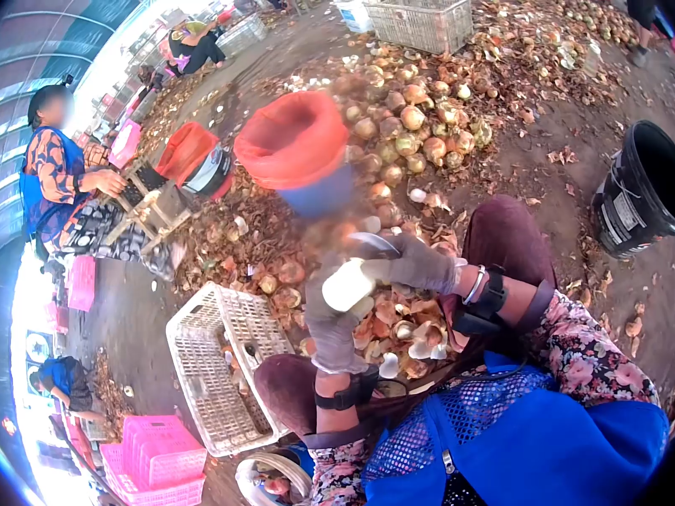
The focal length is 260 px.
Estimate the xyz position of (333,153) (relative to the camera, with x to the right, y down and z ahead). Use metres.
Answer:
(-0.010, -0.274, 0.683)

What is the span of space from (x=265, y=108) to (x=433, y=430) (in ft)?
3.051

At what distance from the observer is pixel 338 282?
33.8 centimetres

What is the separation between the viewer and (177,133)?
1.026 m

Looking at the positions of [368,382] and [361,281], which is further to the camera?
[368,382]

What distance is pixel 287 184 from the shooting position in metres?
0.711

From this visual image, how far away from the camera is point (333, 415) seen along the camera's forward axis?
328 mm

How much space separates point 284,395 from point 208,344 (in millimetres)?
754

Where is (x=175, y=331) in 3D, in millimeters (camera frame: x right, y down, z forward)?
(-625, 313, 833)

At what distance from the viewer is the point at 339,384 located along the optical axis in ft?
1.109

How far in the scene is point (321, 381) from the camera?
0.335 metres

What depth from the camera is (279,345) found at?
0.855 m

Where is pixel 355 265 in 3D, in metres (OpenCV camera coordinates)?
(0.023, 0.016, 0.337)

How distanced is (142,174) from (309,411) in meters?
0.958

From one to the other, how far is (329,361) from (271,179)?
544 millimetres

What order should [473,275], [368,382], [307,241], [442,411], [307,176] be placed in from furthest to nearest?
[307,241]
[307,176]
[368,382]
[473,275]
[442,411]

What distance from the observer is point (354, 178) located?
33.68 inches

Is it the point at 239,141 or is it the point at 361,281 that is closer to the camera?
the point at 361,281

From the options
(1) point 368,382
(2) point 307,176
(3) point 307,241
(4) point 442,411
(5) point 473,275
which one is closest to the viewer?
(4) point 442,411

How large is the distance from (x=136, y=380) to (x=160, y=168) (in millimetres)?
1502

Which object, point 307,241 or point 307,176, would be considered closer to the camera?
point 307,176

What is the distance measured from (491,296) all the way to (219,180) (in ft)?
4.128

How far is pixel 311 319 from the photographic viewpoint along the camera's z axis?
344 millimetres
